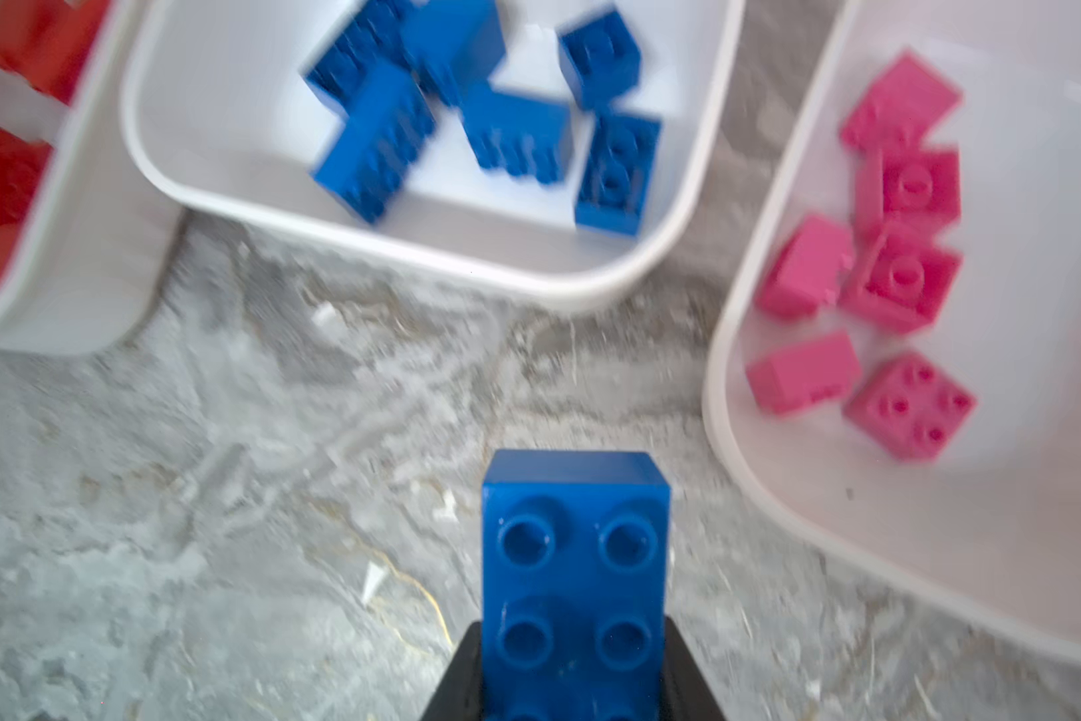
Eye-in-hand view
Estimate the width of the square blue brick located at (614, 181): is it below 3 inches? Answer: yes
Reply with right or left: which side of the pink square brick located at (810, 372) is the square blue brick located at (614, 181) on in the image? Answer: left
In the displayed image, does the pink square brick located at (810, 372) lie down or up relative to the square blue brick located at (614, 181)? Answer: down
